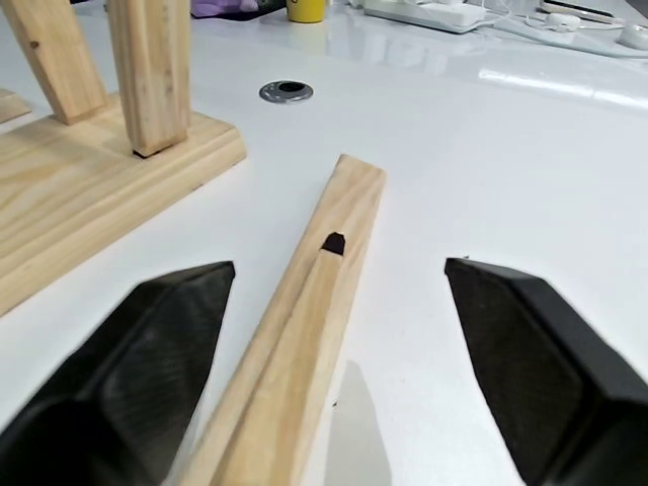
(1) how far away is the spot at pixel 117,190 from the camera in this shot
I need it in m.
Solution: 0.176 m
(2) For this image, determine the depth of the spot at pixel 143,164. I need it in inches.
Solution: 7.6 in
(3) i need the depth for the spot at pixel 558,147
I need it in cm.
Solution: 27.9 cm
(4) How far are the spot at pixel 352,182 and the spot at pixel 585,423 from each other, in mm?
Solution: 158 mm
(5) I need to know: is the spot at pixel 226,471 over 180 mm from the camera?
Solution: no
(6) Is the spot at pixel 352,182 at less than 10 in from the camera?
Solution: yes
